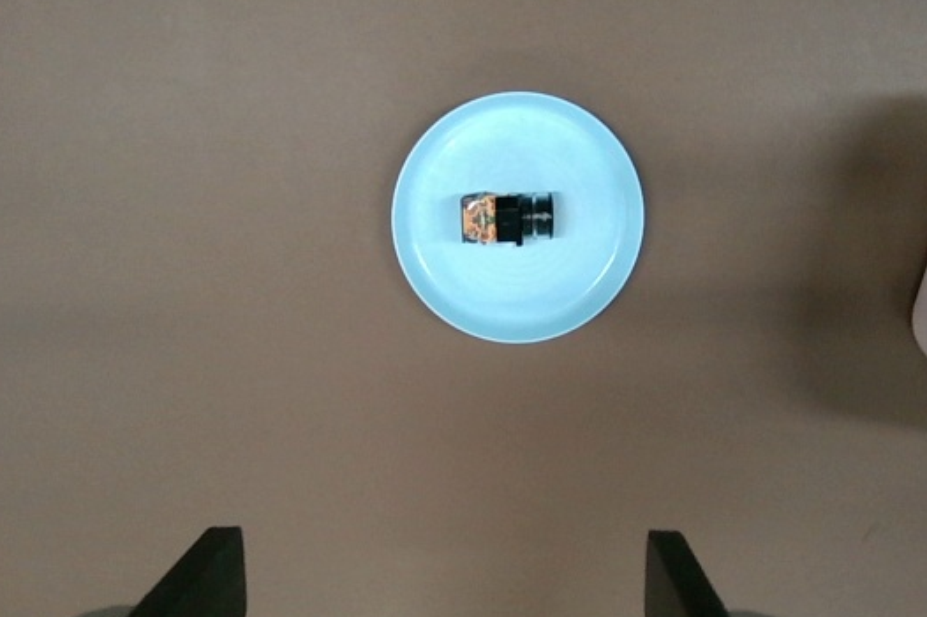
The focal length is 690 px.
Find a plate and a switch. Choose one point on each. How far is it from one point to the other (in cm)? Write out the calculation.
Plate: pixel (519, 298), depth ~ 53.3 cm
Switch: pixel (503, 217), depth ~ 48.9 cm
Gap across the image ~ 5.9 cm
Depth gap = 53.3 - 48.9 = 4.4 cm
Total distance = sqrt(gap across the image**2 + depth gap**2) = sqrt(5.9**2 + 4.4**2) = 7.4 cm
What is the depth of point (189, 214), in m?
0.523
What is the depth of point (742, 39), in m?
0.486
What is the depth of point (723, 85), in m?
0.495
